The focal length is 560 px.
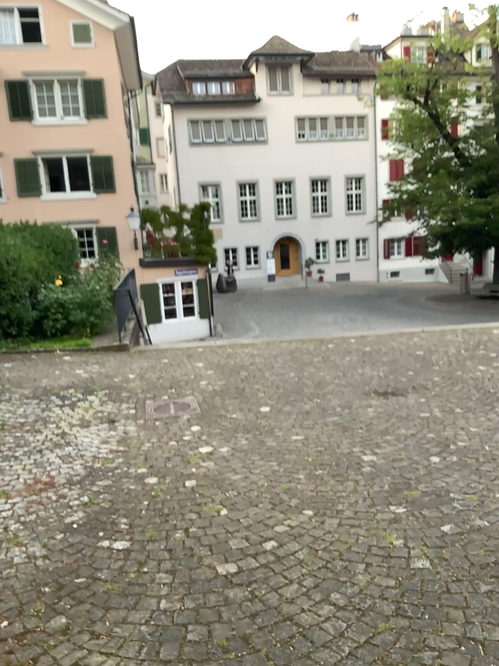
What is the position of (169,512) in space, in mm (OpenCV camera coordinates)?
(-514, 1143, 3520)

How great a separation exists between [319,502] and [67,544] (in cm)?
152

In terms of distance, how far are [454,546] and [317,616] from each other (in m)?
0.92

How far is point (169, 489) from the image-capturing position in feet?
12.8

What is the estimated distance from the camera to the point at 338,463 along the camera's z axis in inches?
164

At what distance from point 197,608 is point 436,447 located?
251 cm

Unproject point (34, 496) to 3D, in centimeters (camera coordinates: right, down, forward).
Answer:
(-149, 114, 383)

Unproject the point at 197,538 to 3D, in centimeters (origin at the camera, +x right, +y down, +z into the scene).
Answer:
(-30, 117, 316)

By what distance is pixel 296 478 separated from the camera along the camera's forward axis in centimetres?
393

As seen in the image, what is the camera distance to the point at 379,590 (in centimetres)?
256

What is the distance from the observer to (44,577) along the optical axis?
283cm

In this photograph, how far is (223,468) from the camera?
4227 mm

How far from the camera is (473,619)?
2.32 meters

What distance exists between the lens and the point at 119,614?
2.51 m

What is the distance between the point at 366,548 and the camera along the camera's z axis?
9.61ft
